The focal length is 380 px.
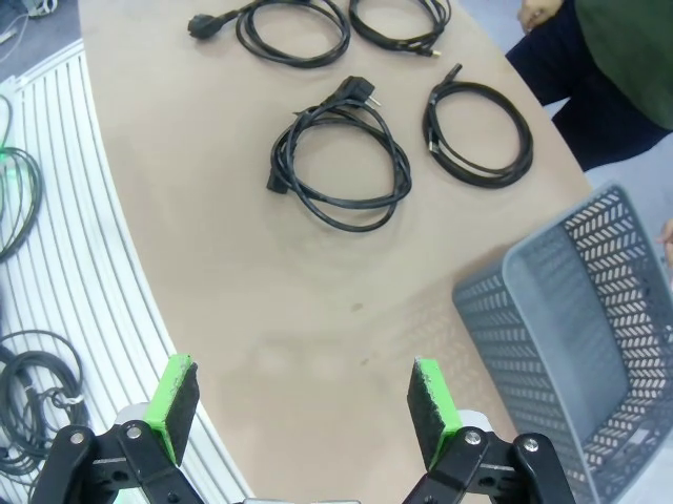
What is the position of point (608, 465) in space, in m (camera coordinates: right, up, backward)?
(0.318, -0.240, -0.317)

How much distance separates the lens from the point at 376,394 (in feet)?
1.252

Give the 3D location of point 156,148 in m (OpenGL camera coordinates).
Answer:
(-0.215, 0.134, -0.407)

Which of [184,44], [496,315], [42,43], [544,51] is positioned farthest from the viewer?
[42,43]

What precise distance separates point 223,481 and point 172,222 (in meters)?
0.362

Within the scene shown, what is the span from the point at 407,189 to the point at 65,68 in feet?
2.411

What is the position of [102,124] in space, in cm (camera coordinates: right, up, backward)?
(-30.1, 17.5, -40.4)

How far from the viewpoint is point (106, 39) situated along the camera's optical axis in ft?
1.421

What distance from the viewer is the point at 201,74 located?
436mm

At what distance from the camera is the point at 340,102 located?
0.417m

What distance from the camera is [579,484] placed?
284mm

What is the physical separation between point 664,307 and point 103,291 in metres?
0.765

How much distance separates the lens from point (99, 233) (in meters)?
0.519

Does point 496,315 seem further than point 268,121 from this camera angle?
No

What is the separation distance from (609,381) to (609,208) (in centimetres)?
24.2

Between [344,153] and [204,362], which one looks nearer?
[204,362]

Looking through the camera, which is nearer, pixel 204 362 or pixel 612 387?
pixel 204 362

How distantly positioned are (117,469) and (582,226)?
51.9 centimetres

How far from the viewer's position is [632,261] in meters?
0.363

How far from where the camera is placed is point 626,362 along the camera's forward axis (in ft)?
1.376

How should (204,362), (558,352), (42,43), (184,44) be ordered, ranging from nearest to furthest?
(204,362) < (558,352) < (184,44) < (42,43)

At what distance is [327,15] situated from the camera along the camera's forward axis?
0.464 metres

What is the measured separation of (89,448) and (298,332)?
31.8cm
